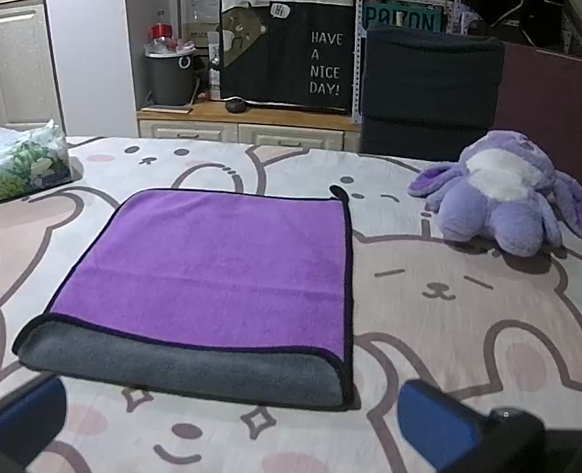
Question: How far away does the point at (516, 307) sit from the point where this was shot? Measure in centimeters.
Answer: 50.7 cm.

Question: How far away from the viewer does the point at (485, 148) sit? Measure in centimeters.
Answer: 65.1 cm.

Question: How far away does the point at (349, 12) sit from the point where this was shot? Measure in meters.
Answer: 2.072 m.

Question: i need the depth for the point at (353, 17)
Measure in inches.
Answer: 82.0 in.

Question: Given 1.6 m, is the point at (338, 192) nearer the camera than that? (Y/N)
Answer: Y.

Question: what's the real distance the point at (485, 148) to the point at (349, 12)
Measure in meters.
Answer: 1.655 m.

